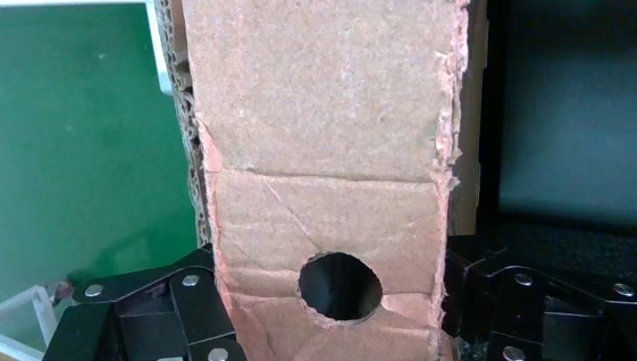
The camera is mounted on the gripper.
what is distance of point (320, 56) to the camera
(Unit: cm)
10.1 centimeters
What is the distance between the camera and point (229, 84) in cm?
10.6 centimeters
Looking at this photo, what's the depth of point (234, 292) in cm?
12.0 centimeters
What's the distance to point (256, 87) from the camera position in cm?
10.5 centimeters
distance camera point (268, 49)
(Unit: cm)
10.3 centimeters
